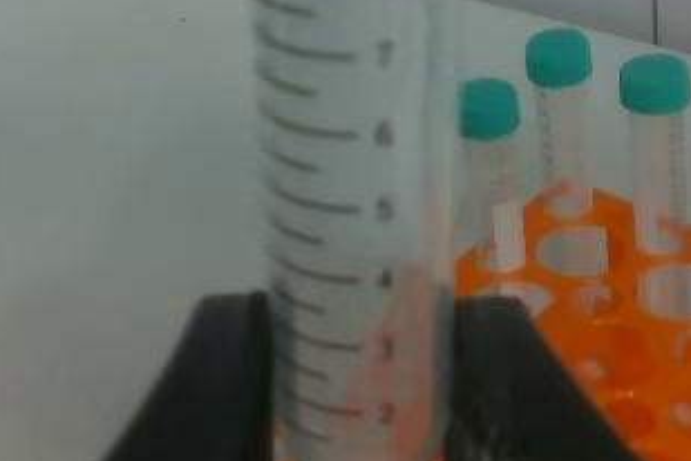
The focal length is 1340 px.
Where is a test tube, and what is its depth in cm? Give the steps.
Position in the image: (486, 99)
Edge pixels: (488, 78), (497, 271)
Size in the image = √((497 - 488)² + (271 - 78)²) = 193 px
True size ≈ 6.3 cm
Depth = focal length · true size / size in the image = 1340 · 6.3 / 193 = 43.7 cm
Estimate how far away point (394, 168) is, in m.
0.102
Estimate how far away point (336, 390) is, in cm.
11.0
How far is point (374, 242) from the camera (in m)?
0.104
